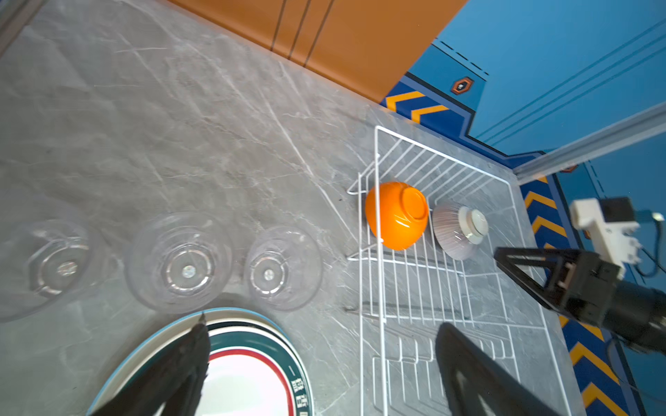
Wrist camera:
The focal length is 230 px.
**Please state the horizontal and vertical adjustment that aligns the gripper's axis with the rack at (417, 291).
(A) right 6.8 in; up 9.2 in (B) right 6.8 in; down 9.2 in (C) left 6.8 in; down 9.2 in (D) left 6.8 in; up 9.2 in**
(B)

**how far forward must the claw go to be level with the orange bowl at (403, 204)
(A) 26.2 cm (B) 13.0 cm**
(A)

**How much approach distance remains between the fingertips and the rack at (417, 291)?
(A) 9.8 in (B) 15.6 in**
(A)

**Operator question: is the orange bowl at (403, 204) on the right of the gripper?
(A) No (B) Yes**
(B)

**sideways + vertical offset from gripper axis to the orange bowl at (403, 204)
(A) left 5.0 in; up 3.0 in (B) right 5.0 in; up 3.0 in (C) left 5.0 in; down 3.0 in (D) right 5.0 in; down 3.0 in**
(D)

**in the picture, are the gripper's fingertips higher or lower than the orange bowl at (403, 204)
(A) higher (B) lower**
(B)

